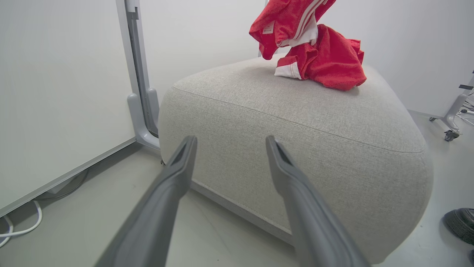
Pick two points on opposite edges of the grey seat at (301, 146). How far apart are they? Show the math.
True size ≈ 51.7 cm
Endpoints: (160, 109), (433, 181)
Size in pixels = √((433 - 160)² + (181 - 109)²) = 282 px
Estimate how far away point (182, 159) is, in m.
0.083
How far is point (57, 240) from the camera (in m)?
0.409
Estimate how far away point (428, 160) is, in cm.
25.0
